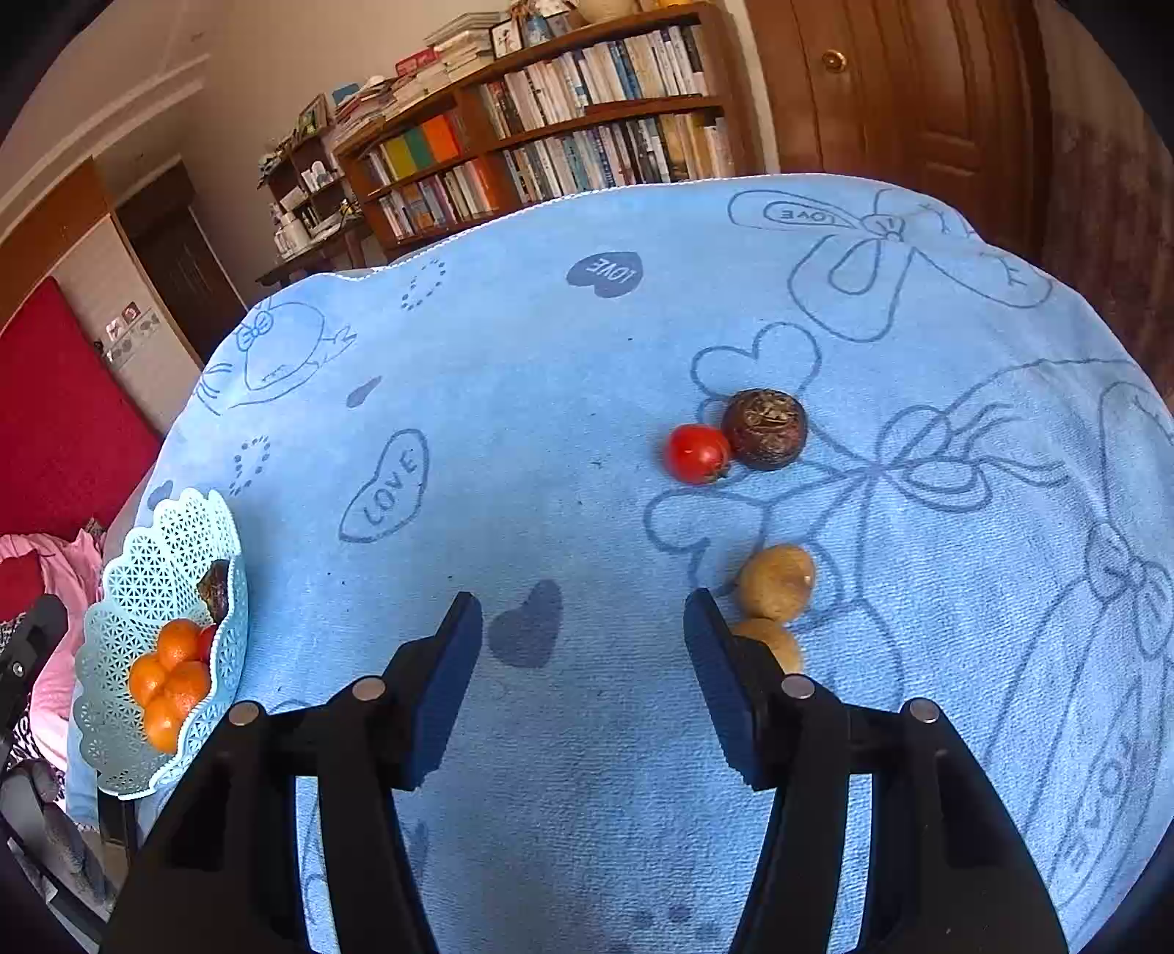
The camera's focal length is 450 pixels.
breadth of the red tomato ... 2.9 cm
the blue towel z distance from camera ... 27.0 cm
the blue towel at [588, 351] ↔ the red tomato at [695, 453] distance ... 12.1 cm
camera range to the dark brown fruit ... 17.7 cm
